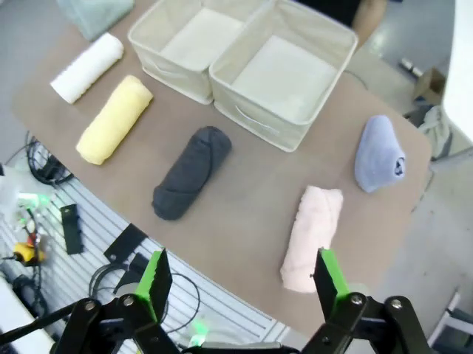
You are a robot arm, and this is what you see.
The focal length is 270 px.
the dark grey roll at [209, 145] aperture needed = 7.4 centimeters.
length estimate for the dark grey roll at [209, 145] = 20.9 centimeters.
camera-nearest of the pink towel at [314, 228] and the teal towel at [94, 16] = The pink towel.
